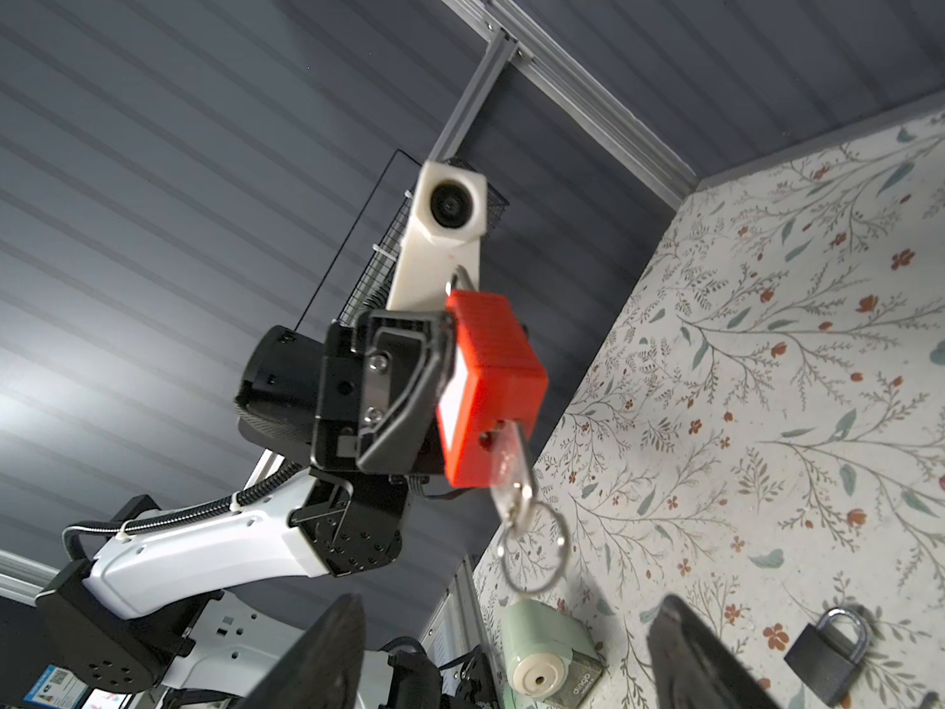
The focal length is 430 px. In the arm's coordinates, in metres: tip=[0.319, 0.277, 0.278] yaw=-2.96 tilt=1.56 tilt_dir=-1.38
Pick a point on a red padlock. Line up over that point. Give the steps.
Red padlock: pixel (491, 384)
Where the gripper would land: below the image
Gap right in the image: about 0.028 m
Gap up in the image: about 0.034 m
Image right, in the arm's axes = (cos(yaw), sin(yaw)) = (cos(-2.96), sin(-2.96)) = (-0.984, -0.181)
Image up, in the arm's axes = (-sin(yaw), cos(yaw)) = (0.181, -0.984)
Move = gap right * image right + gap up * image up = 0.028 * (-0.984, -0.181) + 0.034 * (0.181, -0.984) = (-0.021, -0.039) m
Goal = tip + move = (0.319, 0.277) + (-0.021, -0.039) = (0.298, 0.238) m
Length of the move = sqrt((-0.021)^2 + (-0.039)^2) = 0.044 m
Lined up before moving (within 0.02 m)? 0.044 >= 0.02, so no
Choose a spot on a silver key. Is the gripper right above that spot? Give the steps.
Silver key: pixel (512, 474)
Where the gripper would land: below the image
Gap right in the image: about 0.016 m
Gap up in the image: about 0.022 m
Image right, in the arm's axes = (cos(yaw), sin(yaw)) = (cos(-2.96), sin(-2.96)) = (-0.984, -0.181)
Image up, in the arm's axes = (-sin(yaw), cos(yaw)) = (0.181, -0.984)
Move = gap right * image right + gap up * image up = 0.016 * (-0.984, -0.181) + 0.022 * (0.181, -0.984) = (-0.012, -0.025) m
Goal = tip + move = (0.319, 0.277) + (-0.012, -0.025) = (0.307, 0.252) m
Length of the move = sqrt((-0.012)^2 + (-0.025)^2) = 0.028 m
Lined up (within 0.02 m)? 0.028 >= 0.02, so no
